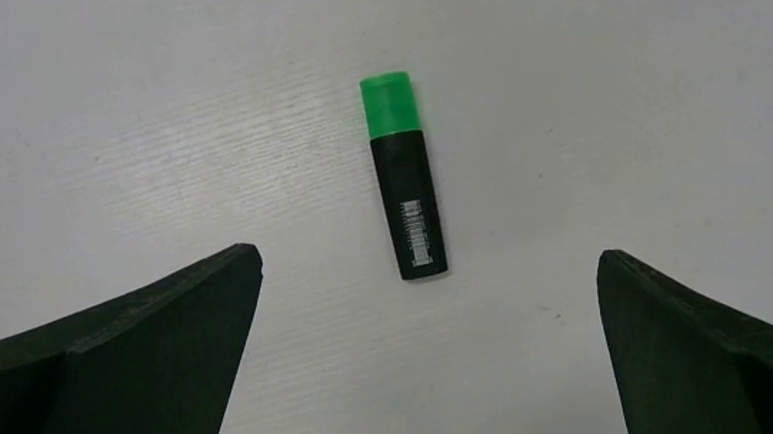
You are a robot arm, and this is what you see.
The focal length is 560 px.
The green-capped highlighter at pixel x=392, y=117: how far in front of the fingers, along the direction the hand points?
About 0.126 metres

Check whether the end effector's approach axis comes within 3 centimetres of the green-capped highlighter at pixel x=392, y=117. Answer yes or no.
No

